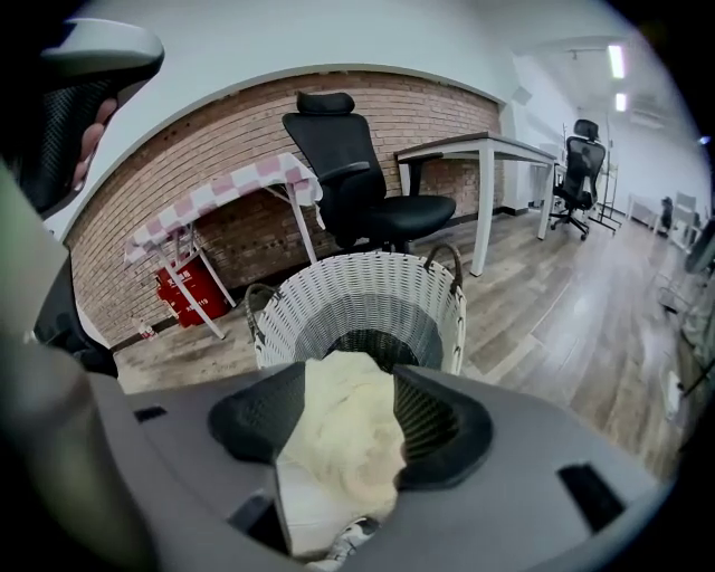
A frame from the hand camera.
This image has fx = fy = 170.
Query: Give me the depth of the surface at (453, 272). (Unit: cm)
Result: about 92.1 cm
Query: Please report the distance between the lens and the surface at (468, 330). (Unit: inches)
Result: about 23.9 in
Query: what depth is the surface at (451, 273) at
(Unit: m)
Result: about 0.917 m
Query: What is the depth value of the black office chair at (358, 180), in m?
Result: about 0.763 m
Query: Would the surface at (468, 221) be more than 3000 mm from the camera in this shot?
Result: no
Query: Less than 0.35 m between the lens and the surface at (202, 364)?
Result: no
